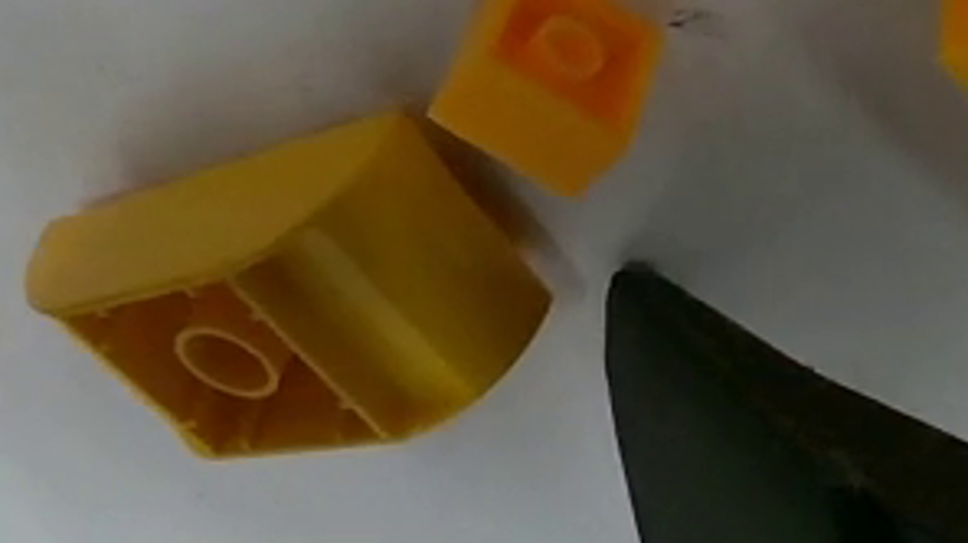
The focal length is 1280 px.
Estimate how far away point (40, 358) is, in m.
0.215
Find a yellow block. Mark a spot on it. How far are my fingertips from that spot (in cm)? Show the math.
Where the fingertips would meet: at (286, 302), depth: about 14.9 cm
Yellow block: at (309, 292), depth: about 13.5 cm
Ahead = object depth - fingertip depth = 13.5 - 14.9 = -1.4 cm
Right of the fingertips: about 0.3 cm
Down from the fingertips: about -0.3 cm
Total distance = sqrt(ahead^2 + right^2 + down^2) = sqrt((-1.4)^2 + 0.3^2 + (-0.3)^2) = 1.5 cm
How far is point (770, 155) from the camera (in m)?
0.125
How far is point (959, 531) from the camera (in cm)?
7.3
